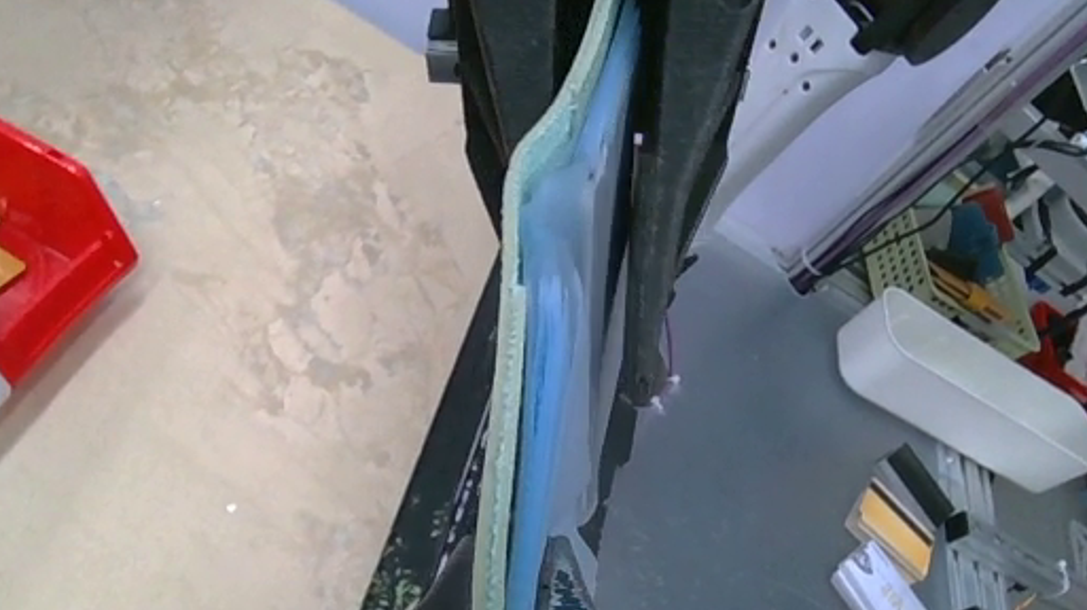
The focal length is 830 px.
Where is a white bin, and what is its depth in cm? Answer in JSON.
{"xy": [907, 359], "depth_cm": 84.5}
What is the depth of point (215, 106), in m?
0.66
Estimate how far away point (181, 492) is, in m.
0.49
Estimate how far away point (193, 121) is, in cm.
63.8
